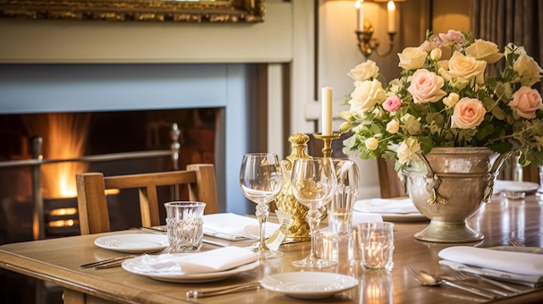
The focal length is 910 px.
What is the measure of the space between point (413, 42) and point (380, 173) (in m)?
1.97

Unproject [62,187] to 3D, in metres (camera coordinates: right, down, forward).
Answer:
(-0.94, 0.16, 4.08)

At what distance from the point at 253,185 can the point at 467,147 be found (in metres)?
0.51

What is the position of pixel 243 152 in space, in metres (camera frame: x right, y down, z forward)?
(-0.13, 0.00, 4.42)

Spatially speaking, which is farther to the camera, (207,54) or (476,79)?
(207,54)

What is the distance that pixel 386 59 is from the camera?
4794mm

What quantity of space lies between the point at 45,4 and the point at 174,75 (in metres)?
0.75

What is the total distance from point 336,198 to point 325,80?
2.54m

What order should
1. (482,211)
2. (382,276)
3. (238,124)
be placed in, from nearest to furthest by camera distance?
(382,276), (482,211), (238,124)

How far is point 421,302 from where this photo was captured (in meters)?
1.58

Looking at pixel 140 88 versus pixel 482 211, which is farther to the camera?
pixel 140 88

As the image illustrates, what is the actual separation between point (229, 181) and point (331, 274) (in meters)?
2.72

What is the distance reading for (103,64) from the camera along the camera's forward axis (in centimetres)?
396

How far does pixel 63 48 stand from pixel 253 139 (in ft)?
3.62

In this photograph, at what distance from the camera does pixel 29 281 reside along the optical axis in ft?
13.2

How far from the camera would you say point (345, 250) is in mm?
2054

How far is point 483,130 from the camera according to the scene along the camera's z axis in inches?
83.0

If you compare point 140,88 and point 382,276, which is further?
point 140,88

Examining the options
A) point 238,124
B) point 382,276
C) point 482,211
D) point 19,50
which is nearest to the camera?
point 382,276

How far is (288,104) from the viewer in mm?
4426

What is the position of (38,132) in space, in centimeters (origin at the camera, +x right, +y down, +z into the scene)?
(-102, -8, 399)

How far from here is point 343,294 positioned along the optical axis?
162 centimetres

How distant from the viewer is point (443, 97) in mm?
2153
